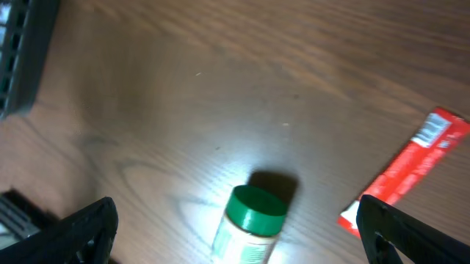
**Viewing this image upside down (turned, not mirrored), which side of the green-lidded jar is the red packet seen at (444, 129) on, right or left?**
left

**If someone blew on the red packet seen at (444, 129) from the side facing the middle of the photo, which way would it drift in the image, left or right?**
right

